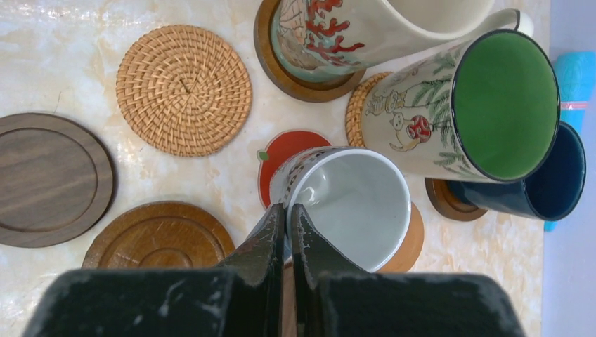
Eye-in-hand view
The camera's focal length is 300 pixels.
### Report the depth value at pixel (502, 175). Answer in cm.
About 20.8 cm.

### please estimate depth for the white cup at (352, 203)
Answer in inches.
The depth is 7.6 in.

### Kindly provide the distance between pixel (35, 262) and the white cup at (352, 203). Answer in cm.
About 22.0 cm, straight-line.

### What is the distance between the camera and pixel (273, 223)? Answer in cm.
It's 11.5 cm away.

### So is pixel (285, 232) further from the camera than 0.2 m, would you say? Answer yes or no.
No.

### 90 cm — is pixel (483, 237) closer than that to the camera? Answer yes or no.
Yes.

